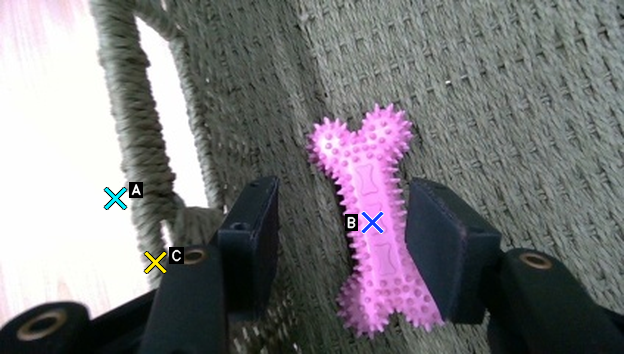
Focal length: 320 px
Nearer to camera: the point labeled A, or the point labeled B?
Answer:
point labeled B
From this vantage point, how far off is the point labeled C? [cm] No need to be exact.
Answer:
8
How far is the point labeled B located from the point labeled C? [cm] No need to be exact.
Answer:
11
